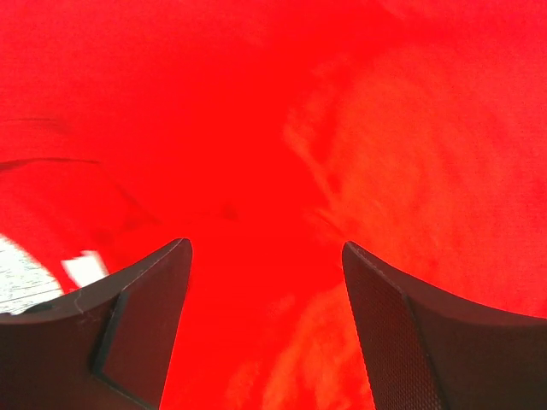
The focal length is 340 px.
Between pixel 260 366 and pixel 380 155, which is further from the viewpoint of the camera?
pixel 260 366

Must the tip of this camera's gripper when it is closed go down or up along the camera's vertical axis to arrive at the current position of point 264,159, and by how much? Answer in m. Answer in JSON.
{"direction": "up", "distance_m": 0.046}

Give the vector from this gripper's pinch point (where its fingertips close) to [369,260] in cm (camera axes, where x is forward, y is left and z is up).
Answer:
(-3.4, -3.7, 0.0)

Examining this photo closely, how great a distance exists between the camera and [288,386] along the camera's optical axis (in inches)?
10.38

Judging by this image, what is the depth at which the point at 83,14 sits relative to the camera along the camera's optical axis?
0.498 ft

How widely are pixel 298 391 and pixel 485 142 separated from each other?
0.23 m

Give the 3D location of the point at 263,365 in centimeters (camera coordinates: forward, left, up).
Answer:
(25.1, 0.2, -11.8)

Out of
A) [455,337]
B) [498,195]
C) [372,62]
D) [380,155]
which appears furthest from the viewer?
[498,195]

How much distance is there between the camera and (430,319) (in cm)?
6.8

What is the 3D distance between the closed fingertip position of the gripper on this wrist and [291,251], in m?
0.07

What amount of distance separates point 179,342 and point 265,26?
204 mm

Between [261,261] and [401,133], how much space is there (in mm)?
118

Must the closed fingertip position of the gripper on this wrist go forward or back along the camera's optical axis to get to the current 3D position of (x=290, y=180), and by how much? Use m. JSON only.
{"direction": "forward", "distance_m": 0.052}

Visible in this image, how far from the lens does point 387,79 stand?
0.19 metres

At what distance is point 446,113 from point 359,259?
137 millimetres

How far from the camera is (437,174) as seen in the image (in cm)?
21.9

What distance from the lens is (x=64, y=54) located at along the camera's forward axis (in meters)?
0.16

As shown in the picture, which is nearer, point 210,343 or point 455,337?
point 455,337

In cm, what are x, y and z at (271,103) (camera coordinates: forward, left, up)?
(18.2, -0.2, 5.7)

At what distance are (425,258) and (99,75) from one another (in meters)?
0.24

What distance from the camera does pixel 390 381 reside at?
0.09m

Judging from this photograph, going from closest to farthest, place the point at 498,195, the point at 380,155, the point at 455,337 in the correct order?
the point at 455,337, the point at 380,155, the point at 498,195

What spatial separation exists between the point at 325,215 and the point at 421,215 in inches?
2.77

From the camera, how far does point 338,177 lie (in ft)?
0.68

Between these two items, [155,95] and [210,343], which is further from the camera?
[210,343]

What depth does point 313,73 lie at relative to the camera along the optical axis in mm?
180

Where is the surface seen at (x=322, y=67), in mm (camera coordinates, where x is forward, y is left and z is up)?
(180, -30, 76)
